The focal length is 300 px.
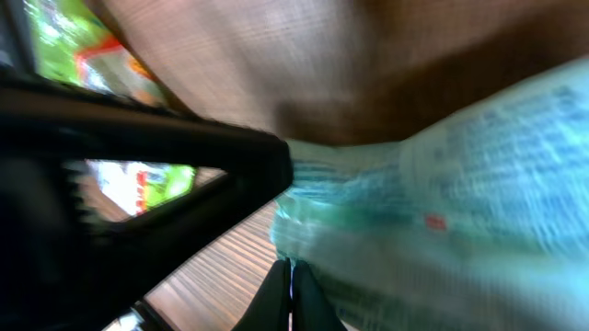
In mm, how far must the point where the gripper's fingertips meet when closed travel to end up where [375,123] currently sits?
55

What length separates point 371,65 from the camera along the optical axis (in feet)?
0.298

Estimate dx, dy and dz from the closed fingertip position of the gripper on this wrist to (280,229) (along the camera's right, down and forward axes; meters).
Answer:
(-0.005, -0.007, 0.035)

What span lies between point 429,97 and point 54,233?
98 millimetres

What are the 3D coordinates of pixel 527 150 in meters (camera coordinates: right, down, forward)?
(0.051, -0.003, 0.064)

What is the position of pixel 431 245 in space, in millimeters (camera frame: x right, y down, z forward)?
(41, 23, 87)

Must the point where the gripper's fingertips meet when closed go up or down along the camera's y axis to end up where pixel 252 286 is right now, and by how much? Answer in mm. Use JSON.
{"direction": "down", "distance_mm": 44}

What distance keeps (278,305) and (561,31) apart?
0.083m

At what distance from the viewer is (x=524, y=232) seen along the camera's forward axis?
70mm

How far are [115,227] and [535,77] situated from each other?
0.114 m

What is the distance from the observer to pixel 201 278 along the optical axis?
253 mm

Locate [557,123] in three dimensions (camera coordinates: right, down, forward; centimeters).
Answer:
(5.4, -0.8, 6.0)

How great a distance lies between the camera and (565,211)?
0.208 feet

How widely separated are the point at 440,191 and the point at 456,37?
39 millimetres

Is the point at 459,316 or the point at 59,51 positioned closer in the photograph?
the point at 459,316

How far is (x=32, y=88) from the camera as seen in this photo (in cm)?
6.5

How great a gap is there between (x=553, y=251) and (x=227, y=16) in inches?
5.25

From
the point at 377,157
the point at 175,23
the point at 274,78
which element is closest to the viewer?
the point at 377,157

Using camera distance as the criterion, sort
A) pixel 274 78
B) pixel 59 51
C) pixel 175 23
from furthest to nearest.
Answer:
pixel 59 51
pixel 175 23
pixel 274 78

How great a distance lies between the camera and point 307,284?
0.074 m

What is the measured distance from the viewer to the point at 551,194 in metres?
0.063

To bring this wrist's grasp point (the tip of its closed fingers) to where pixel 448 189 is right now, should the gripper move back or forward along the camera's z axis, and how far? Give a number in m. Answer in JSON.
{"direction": "back", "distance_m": 0.018}

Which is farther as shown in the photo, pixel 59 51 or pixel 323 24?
pixel 59 51

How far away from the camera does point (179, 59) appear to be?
6.37 inches

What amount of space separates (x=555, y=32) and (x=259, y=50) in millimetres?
91

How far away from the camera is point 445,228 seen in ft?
0.272

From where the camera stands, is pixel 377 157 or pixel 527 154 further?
pixel 377 157
